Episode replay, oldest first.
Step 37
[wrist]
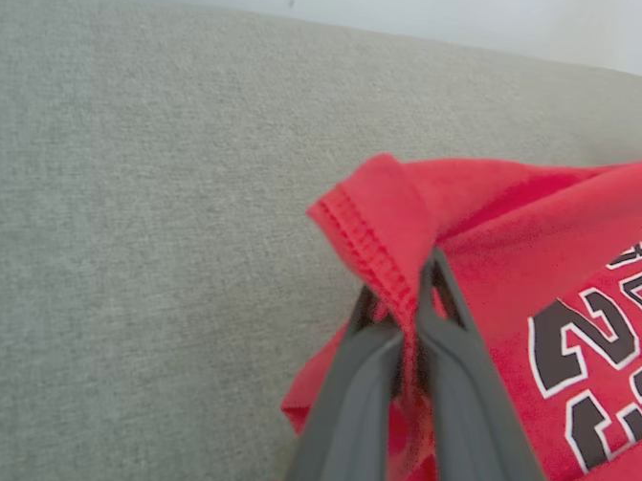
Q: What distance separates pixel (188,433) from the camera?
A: ~151 mm
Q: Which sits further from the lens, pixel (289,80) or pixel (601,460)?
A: pixel (289,80)
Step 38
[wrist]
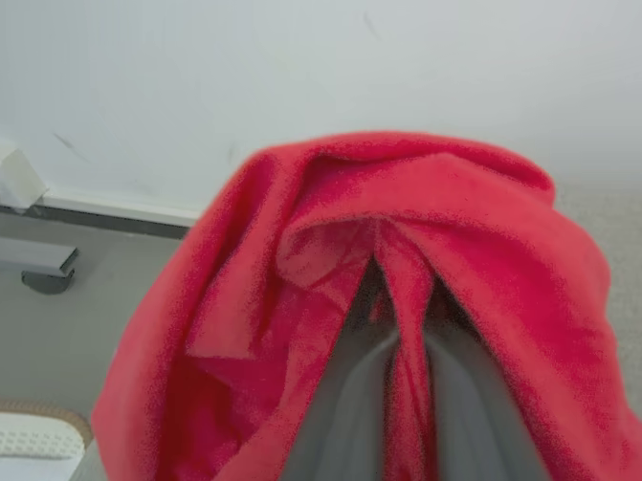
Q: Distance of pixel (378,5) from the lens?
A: ~423 mm
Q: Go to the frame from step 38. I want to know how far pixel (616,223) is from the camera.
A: ~227 mm
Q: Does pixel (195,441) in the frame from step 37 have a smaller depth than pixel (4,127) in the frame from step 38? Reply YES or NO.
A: YES
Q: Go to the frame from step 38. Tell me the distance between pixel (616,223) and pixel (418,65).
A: ~288 mm
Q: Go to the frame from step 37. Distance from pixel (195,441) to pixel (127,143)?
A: ~119 mm
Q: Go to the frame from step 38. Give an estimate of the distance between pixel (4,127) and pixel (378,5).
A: ~519 mm
